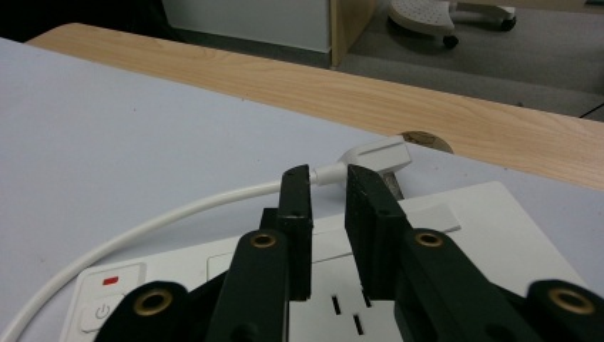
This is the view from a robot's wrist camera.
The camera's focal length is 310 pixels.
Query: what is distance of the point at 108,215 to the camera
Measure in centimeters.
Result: around 19.6 cm
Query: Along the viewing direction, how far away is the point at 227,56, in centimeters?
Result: around 36.4 cm
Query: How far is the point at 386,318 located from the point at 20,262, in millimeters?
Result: around 204 mm
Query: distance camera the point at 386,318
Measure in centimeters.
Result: around 11.9 cm
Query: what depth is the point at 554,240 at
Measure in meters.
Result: around 0.161 m
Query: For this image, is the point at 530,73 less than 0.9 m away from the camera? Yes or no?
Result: no
